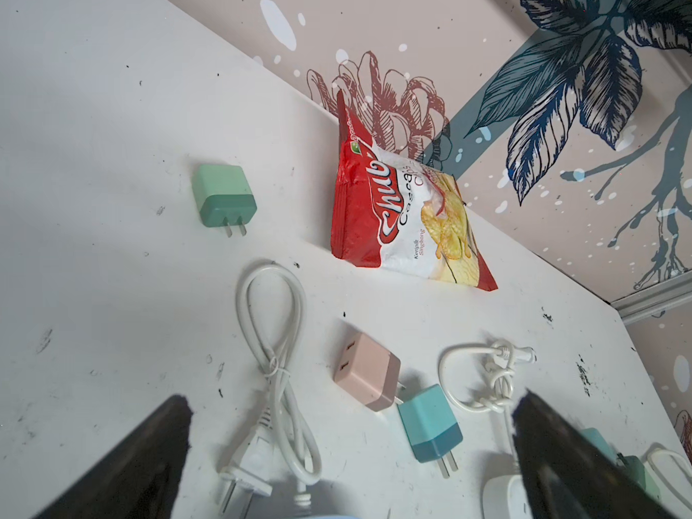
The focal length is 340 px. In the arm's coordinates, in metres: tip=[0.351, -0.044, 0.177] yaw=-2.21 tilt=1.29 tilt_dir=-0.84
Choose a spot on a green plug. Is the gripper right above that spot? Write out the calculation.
Green plug: at (221, 190)
Going straight down, the gripper lands at: (177, 492)
Gap right in the picture ≈ -0.033 m (measured in the arm's xy plane; from this camera angle, the point appears right of the landing spot)
Gap up in the picture ≈ 0.180 m
Picture right, in the arm's axes = (cos(yaw), sin(yaw)) = (cos(-2.21), sin(-2.21)) = (-0.597, -0.803)
Picture up, in the arm's axes = (-sin(yaw), cos(yaw)) = (0.803, -0.597)
Move = gap right · picture right + gap up · picture up = -0.033 · (-0.597, -0.803) + 0.180 · (0.803, -0.597) = (0.164, -0.081) m
Goal = tip + move = (0.351, -0.044) + (0.164, -0.081) = (0.515, -0.125) m
Length of the move = √(0.164² + (-0.081)²) = 0.183 m
Lined up (within 0.02 m)? 0.183 ≥ 0.02, so no
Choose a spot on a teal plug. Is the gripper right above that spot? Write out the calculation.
Teal plug: at (429, 419)
Going straight down, the gripper lands at: (177, 492)
Gap right in the picture ≈ 0.177 m
Gap up in the picture ≈ 0.052 m
Picture right, in the arm's axes = (cos(yaw), sin(yaw)) = (cos(-2.21), sin(-2.21)) = (-0.597, -0.803)
Picture up, in the arm's axes = (-sin(yaw), cos(yaw)) = (0.803, -0.597)
Move = gap right · picture right + gap up · picture up = 0.177 · (-0.597, -0.803) + 0.052 · (0.803, -0.597) = (-0.064, -0.173) m
Goal = tip + move = (0.351, -0.044) + (-0.064, -0.173) = (0.287, -0.217) m
Length of the move = √((-0.064)² + (-0.173)²) = 0.184 m
Lined up (within 0.02 m)? 0.184 ≥ 0.02, so no
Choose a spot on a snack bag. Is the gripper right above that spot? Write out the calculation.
Snack bag: at (401, 228)
Going straight down, the gripper lands at: (177, 492)
Gap right in the picture ≈ 0.161 m
Gap up in the picture ≈ 0.232 m
Picture right, in the arm's axes = (cos(yaw), sin(yaw)) = (cos(-2.21), sin(-2.21)) = (-0.597, -0.803)
Picture up, in the arm's axes = (-sin(yaw), cos(yaw)) = (0.803, -0.597)
Move = gap right · picture right + gap up · picture up = 0.161 · (-0.597, -0.803) + 0.232 · (0.803, -0.597) = (0.090, -0.268) m
Goal = tip + move = (0.351, -0.044) + (0.090, -0.268) = (0.441, -0.312) m
Length of the move = √(0.090² + (-0.268)²) = 0.283 m
Lined up (within 0.02 m)? 0.283 ≥ 0.02, so no
